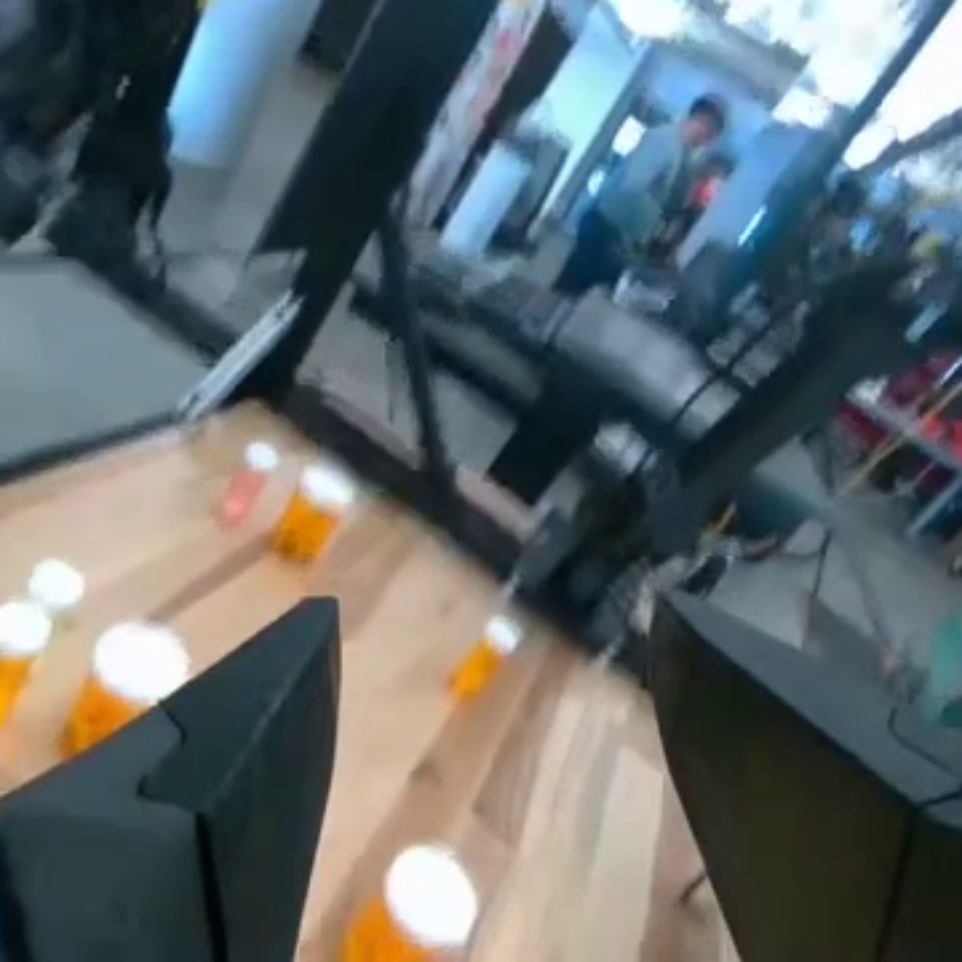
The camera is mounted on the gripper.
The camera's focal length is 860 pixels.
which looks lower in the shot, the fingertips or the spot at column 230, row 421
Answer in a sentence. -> In the shot, the fingertips appear lower than the spot at column 230, row 421.
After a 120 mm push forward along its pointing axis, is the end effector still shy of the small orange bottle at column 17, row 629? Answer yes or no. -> yes
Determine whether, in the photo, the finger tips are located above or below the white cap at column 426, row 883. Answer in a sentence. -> The finger tips appear above the white cap at column 426, row 883 in the photo.
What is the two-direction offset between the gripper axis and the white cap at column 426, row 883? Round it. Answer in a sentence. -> It's 1 cm to the left and 25 cm down in the gripper's frame.
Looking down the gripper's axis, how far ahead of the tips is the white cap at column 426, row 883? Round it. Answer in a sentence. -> The forward offset of the white cap at column 426, row 883 from the gripper's fingertips along the gripper's pointing direction is 21 cm.
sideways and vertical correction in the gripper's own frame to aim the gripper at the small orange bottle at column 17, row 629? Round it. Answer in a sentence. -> Move the gripper 19 cm to the left and 14 cm down.
